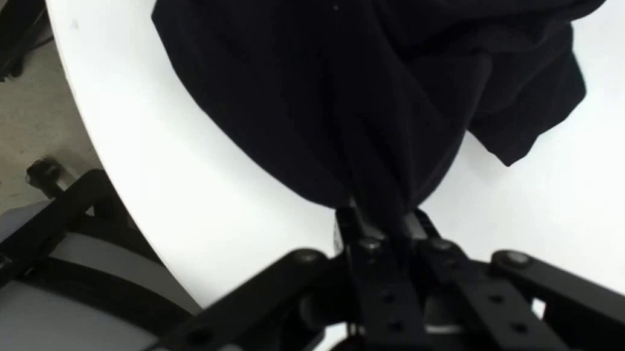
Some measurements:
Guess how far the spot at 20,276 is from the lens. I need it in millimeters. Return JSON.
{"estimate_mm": 479}

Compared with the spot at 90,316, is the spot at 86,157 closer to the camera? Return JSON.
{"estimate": false}

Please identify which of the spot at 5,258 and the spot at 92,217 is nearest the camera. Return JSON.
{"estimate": "spot at 5,258"}

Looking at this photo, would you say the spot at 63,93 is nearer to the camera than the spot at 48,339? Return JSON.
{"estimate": false}

